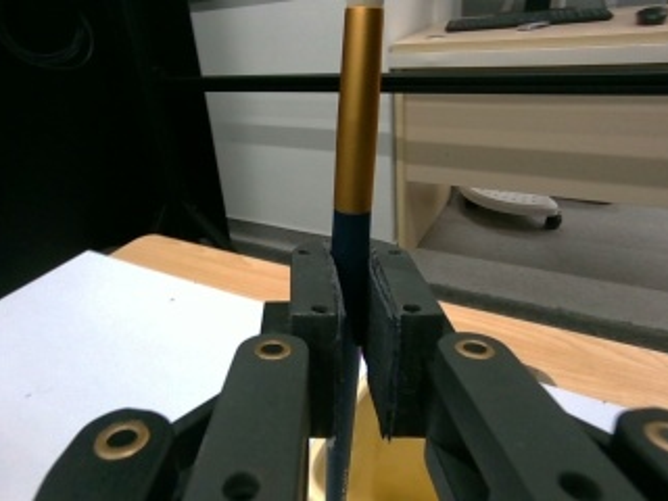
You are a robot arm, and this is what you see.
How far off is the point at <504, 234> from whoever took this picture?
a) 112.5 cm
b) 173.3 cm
b) 173.3 cm
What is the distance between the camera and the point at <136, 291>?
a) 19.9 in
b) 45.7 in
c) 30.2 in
a) 19.9 in
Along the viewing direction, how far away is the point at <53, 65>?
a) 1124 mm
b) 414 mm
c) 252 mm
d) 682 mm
a) 1124 mm
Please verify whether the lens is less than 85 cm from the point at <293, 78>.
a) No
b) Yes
a) No
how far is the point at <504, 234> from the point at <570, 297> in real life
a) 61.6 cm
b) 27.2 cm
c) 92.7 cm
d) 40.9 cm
d) 40.9 cm
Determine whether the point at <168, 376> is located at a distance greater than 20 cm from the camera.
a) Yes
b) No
a) Yes
